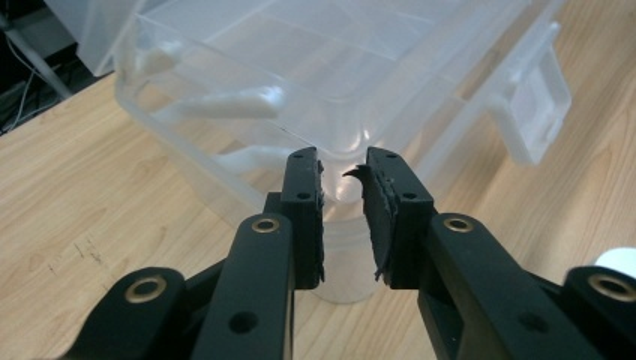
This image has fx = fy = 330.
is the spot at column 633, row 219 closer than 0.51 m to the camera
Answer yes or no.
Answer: yes
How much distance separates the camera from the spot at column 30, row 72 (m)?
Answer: 1.502
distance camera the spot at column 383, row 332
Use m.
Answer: 0.185
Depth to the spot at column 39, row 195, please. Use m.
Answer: 0.279
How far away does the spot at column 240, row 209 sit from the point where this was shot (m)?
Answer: 0.224
